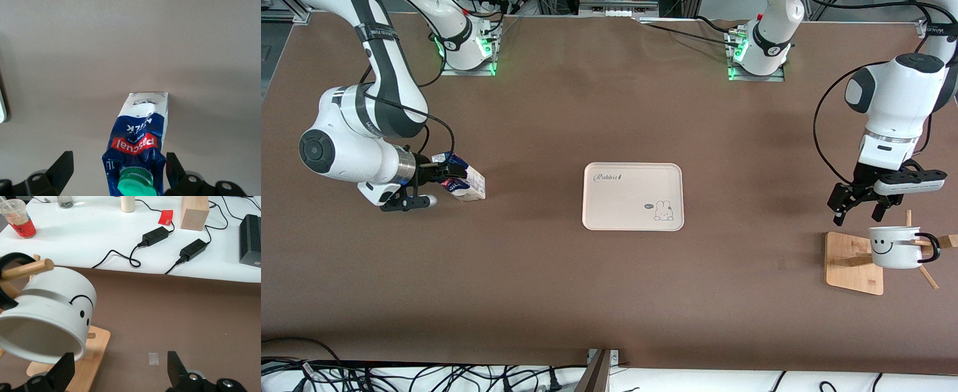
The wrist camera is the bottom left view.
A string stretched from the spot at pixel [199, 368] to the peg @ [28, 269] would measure 0.41 meters.
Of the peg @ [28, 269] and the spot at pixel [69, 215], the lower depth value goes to the peg @ [28, 269].
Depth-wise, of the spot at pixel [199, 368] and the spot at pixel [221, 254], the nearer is the spot at pixel [199, 368].
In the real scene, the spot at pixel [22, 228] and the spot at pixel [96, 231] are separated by 0.29 meters, point to point.
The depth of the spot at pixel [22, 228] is 0.62 meters.
